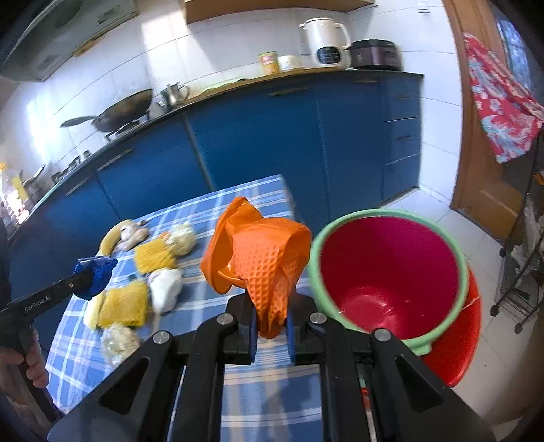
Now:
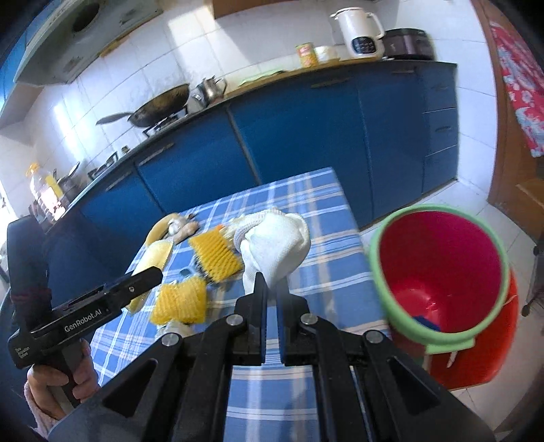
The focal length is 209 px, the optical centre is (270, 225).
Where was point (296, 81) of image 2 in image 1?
[255, 89]
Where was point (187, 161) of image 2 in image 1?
[144, 167]
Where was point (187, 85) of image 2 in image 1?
[151, 91]
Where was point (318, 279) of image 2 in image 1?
hidden
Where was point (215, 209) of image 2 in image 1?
[166, 216]
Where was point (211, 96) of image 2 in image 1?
[173, 102]
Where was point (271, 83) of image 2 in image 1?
[229, 91]
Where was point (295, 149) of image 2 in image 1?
[250, 157]
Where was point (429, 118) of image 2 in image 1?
[390, 127]
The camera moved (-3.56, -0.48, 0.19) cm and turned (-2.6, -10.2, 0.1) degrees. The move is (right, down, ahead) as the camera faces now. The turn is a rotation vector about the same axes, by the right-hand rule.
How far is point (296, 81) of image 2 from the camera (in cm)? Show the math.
In image 1: (255, 89)
Lens distortion: too large to triangulate
Depth by eye ≈ 57.1 cm
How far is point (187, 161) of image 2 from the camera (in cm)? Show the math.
In image 1: (144, 167)
Lens distortion: too large to triangulate
Depth by eye ≈ 65.5 cm
